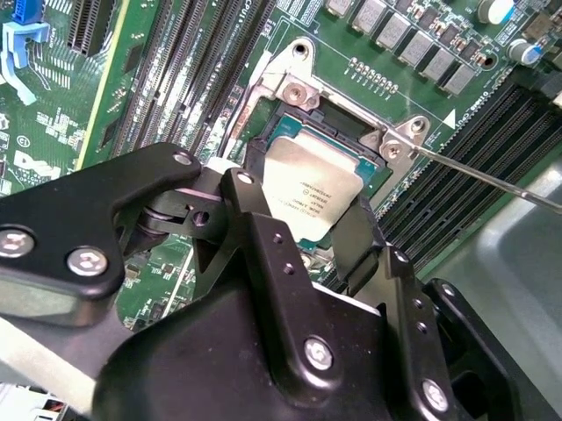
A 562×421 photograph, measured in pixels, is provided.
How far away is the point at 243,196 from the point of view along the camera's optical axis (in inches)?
3.97

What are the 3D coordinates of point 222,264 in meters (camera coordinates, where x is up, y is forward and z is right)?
(-0.015, 0.093, -0.015)

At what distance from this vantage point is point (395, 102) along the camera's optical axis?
13.5 cm

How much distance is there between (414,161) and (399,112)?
2.4cm

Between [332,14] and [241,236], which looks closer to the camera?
[241,236]

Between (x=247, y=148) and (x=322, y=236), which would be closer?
(x=247, y=148)

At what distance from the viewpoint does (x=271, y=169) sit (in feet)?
0.47

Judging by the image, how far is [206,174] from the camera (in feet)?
0.38

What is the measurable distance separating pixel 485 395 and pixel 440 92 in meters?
0.10

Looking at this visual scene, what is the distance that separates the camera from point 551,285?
135 millimetres

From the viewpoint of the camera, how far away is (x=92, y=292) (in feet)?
0.19

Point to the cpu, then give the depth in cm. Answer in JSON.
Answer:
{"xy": [312, 188], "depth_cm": 14.7}

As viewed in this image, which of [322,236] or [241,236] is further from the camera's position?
[322,236]

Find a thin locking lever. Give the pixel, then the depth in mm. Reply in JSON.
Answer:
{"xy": [492, 180], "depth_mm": 107}

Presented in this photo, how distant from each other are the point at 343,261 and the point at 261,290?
0.07 m

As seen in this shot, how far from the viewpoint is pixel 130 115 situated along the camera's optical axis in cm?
13.5

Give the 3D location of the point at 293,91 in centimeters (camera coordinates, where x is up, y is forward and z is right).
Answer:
(4.4, 13.0, 0.5)

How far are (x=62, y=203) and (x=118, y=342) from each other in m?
0.03

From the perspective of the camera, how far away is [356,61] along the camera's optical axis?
0.415 ft
